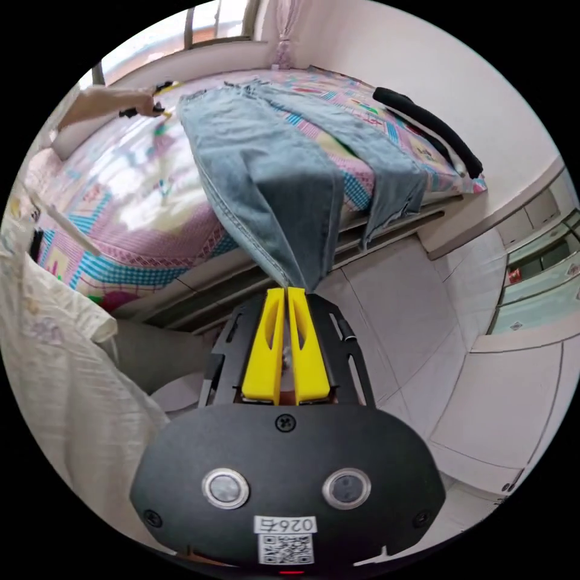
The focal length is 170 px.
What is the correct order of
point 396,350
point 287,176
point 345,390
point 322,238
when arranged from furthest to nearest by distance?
point 396,350 → point 322,238 → point 287,176 → point 345,390

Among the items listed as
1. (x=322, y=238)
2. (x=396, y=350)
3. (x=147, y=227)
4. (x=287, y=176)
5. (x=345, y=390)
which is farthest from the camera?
(x=396, y=350)

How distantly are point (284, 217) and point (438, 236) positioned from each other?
147.6cm

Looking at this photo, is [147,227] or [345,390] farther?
[147,227]

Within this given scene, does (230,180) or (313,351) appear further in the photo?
(230,180)

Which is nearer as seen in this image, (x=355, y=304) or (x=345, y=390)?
(x=345, y=390)

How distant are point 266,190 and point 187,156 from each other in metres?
0.163

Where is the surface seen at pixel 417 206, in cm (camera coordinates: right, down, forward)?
(41.7, -28.5, 42.1)

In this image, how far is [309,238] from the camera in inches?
13.04

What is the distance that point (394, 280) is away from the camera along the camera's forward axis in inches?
42.78

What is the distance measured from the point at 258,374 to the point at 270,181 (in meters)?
0.247

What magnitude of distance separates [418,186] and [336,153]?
287mm

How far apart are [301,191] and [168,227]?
0.647ft

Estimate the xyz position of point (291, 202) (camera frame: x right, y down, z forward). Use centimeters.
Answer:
(0.1, -14.3, 24.4)

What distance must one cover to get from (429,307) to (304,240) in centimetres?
132.6

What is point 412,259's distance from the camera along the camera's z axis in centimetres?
115.8

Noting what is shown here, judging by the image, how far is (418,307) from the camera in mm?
1060

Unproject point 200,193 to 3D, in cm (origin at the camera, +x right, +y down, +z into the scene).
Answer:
(-11.9, -13.2, 18.2)

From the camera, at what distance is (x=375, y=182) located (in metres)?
0.277

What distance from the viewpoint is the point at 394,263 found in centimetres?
112.2

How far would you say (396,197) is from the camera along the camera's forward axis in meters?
0.349

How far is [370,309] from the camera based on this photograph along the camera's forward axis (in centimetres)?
101.4

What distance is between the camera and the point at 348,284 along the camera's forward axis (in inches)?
40.87
